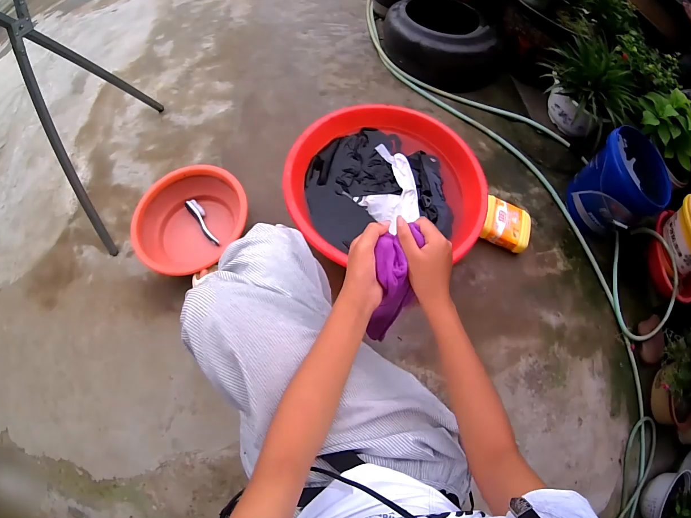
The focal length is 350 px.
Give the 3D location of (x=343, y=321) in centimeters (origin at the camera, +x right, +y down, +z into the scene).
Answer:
(-0.1, 7.3, 40.4)

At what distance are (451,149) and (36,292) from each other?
157.5 centimetres

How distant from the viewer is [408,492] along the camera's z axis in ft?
1.134

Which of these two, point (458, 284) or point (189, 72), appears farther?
point (189, 72)

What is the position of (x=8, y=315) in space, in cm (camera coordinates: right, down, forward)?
(-136.8, 22.2, 91.2)

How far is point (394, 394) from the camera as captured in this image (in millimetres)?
440

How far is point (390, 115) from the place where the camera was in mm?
1061

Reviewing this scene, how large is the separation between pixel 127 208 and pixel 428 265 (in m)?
1.119

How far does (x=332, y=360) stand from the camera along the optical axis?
38.8 cm

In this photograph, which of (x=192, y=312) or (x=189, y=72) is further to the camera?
(x=189, y=72)

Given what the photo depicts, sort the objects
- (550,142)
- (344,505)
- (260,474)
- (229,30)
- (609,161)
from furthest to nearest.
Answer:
1. (229,30)
2. (550,142)
3. (609,161)
4. (344,505)
5. (260,474)

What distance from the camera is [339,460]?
15.43 inches

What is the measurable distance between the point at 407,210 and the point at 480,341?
44.3 cm

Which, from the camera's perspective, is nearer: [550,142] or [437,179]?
[437,179]

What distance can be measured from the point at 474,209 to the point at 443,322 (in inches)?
24.90

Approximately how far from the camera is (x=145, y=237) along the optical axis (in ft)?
3.070

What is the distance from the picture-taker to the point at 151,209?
962 mm

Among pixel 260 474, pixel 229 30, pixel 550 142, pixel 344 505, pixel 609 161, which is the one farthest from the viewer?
pixel 229 30

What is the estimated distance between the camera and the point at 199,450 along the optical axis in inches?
31.78

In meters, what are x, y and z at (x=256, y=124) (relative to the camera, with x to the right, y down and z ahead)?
(-0.326, -0.516, 1.229)

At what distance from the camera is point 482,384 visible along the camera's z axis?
0.367 metres

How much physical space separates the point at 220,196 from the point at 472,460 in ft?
3.221

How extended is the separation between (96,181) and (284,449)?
135.5cm
